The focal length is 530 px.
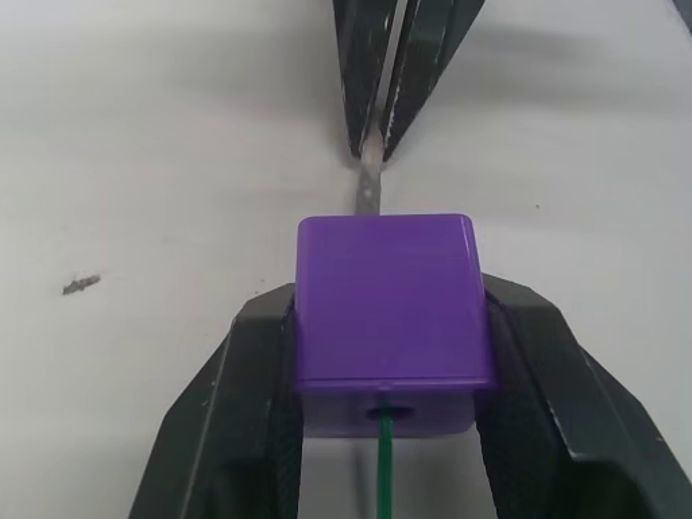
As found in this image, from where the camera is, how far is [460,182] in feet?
0.40

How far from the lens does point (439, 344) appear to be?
0.08 meters

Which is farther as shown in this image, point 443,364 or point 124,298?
point 124,298

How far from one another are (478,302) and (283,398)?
3.2 centimetres

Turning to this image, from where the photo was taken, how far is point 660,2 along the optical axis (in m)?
0.17

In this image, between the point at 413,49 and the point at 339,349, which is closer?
the point at 339,349

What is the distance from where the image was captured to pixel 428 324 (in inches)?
3.05

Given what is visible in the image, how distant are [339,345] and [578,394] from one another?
3.1cm

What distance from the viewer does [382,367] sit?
7.4cm

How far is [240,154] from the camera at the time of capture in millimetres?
122

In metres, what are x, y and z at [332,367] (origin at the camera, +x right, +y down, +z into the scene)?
(-0.002, 0.015, 0.075)

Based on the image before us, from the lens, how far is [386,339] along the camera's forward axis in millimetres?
76

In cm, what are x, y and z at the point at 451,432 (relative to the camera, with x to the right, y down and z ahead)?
(1.8, 2.9, 9.0)

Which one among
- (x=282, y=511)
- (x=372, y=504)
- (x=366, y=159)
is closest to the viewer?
(x=282, y=511)

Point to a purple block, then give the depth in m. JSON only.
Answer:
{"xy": [391, 306], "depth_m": 0.079}

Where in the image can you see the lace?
(381,491)

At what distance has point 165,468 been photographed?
2.31 inches

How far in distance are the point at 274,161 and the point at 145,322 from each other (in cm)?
4.6
